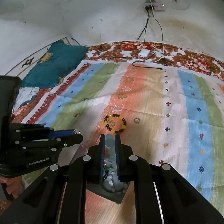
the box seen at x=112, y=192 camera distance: 202mm
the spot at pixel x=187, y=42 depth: 603mm
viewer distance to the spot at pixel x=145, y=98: 412mm
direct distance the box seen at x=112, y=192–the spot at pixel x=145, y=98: 355mm
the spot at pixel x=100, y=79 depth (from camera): 552mm
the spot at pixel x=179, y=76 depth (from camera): 491mm
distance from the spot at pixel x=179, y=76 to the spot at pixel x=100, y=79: 447mm
